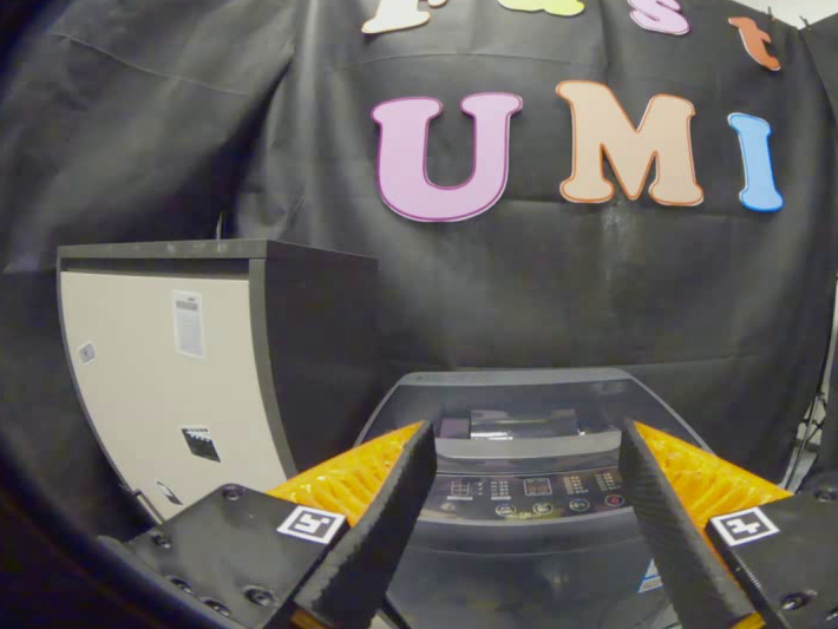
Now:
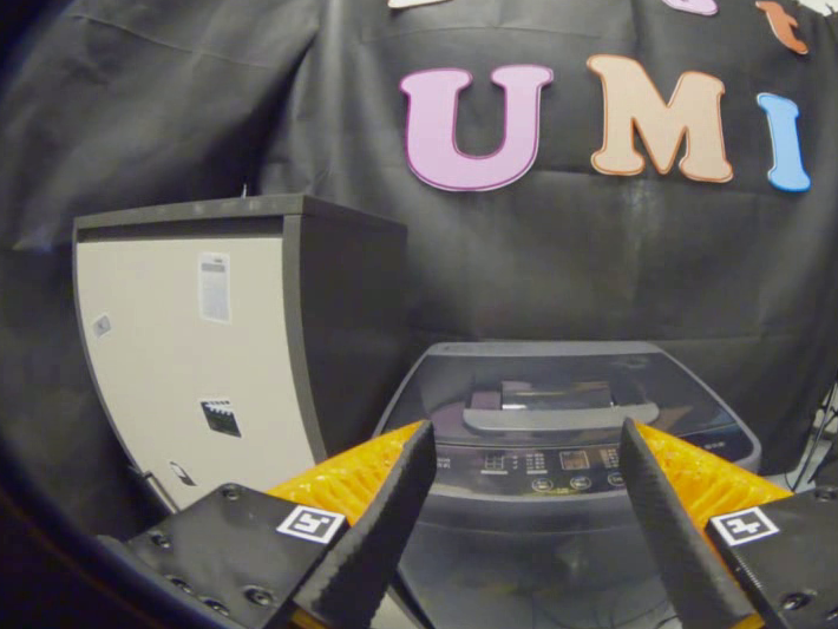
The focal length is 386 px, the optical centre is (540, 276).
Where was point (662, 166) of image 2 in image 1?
[632, 193]
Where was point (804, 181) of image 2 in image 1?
[776, 200]
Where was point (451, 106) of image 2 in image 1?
[422, 136]
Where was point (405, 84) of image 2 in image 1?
[377, 113]
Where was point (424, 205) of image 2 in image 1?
[396, 236]
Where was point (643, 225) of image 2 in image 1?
[614, 252]
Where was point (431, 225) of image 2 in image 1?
[403, 256]
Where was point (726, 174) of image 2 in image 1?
[696, 197]
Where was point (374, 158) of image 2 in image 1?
[348, 188]
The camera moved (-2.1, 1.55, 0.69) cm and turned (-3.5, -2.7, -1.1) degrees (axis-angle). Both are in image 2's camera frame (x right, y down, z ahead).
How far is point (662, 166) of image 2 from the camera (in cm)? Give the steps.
In image 1: (632, 193)
Lens distortion: too large to triangulate
Estimated depth ~ 71.4 cm
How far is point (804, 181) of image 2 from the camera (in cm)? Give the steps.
In image 1: (776, 200)
Lens distortion: too large to triangulate
Estimated depth ~ 77.0 cm
